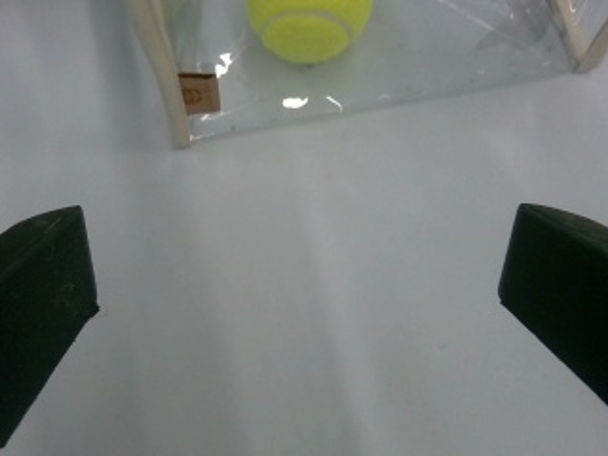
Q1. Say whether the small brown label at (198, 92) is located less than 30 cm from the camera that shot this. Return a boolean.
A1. true

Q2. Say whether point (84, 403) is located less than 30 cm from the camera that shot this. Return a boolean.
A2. true

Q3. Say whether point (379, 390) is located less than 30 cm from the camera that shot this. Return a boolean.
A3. true

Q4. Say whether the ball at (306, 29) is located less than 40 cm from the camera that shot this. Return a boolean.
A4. true

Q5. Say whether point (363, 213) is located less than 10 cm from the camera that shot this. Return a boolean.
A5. false

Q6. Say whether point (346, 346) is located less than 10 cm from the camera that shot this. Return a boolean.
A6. false

